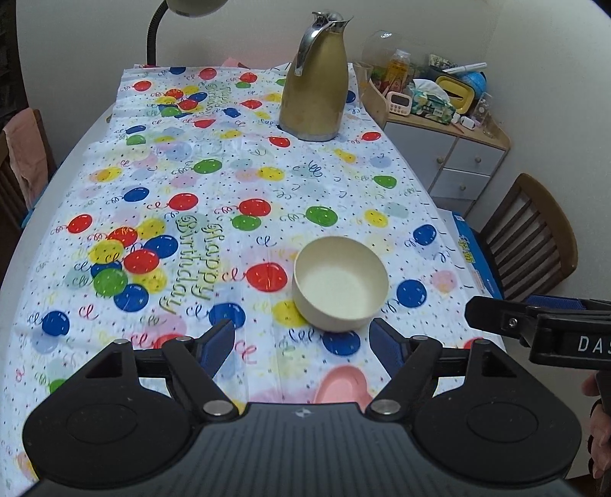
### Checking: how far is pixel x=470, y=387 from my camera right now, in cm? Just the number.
6.0

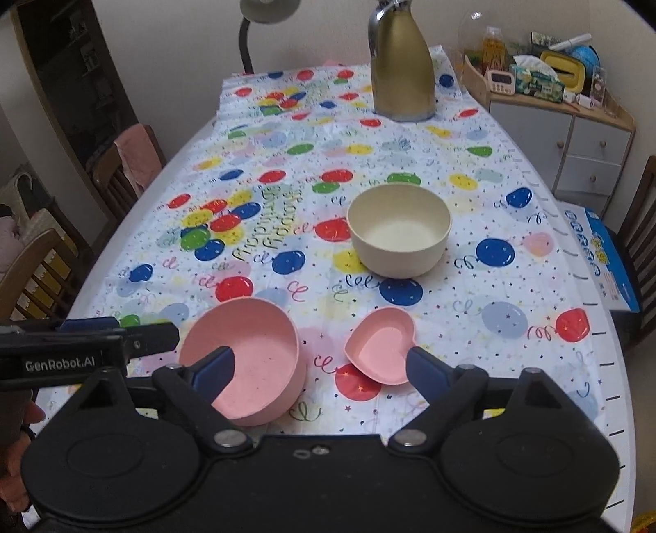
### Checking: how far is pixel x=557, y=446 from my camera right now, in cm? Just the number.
4.3

